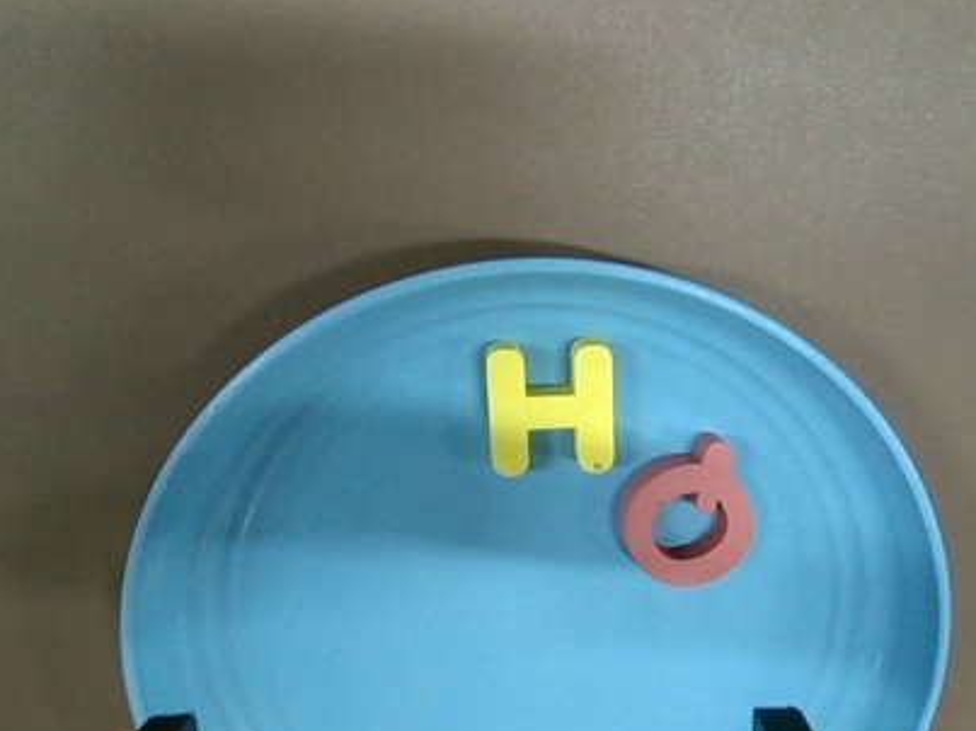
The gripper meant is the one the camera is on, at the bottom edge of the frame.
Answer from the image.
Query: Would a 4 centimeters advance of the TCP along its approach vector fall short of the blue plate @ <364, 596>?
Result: yes
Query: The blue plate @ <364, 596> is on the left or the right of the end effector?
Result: left
